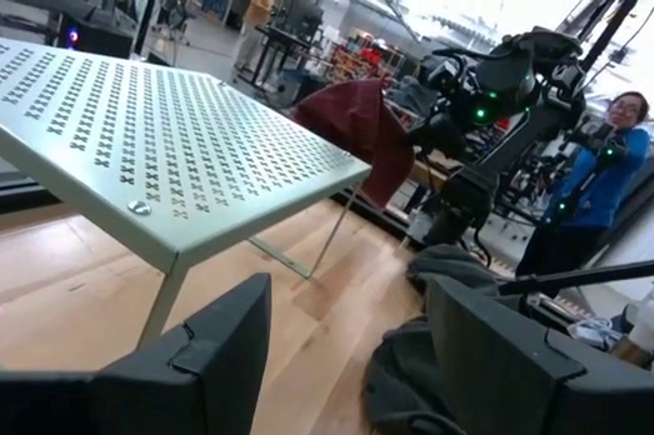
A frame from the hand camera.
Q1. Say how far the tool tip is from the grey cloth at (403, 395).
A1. 0.300 m

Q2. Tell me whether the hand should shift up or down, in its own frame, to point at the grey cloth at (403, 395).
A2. down

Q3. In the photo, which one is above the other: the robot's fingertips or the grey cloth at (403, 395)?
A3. the robot's fingertips

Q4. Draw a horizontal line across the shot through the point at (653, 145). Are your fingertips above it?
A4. no

